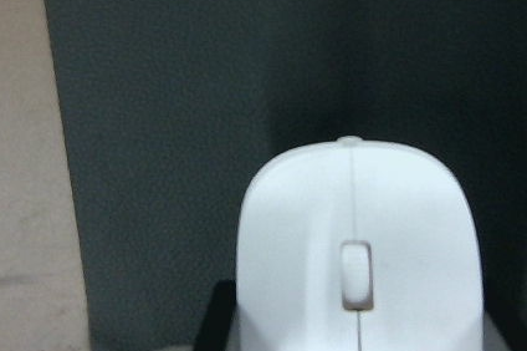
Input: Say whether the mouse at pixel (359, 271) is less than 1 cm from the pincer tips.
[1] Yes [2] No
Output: [2] No
